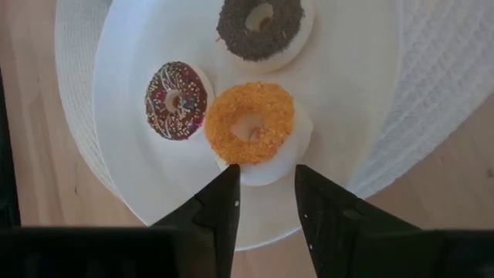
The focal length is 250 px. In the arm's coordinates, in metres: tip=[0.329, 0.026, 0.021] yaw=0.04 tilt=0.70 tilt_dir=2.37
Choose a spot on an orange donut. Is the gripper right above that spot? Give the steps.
Orange donut: at (250, 123)
Where the gripper would land: (277, 178)
Error right in the picture: about -0.011 m
Error up in the picture: about 0.026 m
Picture right, in the arm's axes = (cos(yaw), sin(yaw)) = (cos(0.04), sin(0.04)) = (0.999, 0.040)
Picture up, in the arm's axes = (-sin(yaw), cos(yaw)) = (-0.040, 0.999)
Move = error right * picture right + error up * picture up = -0.011 * (0.999, 0.040) + 0.026 * (-0.040, 0.999) = (-0.012, 0.026) m
Target = tip + move = (0.329, 0.026) + (-0.012, 0.026) = (0.317, 0.052) m
Distance to move = sqrt((-0.012)^2 + 0.026^2) = 0.029 m
Lined up (within 0.02 m)? 0.029 >= 0.02, so no
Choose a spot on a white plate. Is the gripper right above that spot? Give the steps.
White plate: at (347, 100)
Where the gripper would land: (277, 178)
Error right in the picture: about 0.030 m
Error up in the picture: about 0.035 m
Picture right, in the arm's axes = (cos(yaw), sin(yaw)) = (cos(0.04), sin(0.04)) = (0.999, 0.040)
Picture up, in the arm's axes = (-sin(yaw), cos(yaw)) = (-0.040, 0.999)
Move = error right * picture right + error up * picture up = 0.030 * (0.999, 0.040) + 0.035 * (-0.040, 0.999) = (0.029, 0.036) m
Target = tip + move = (0.329, 0.026) + (0.029, 0.036) = (0.358, 0.062) m
Distance to move = sqrt(0.029^2 + 0.036^2) = 0.046 m
Lined up (within 0.02 m)? 0.046 >= 0.02, so no
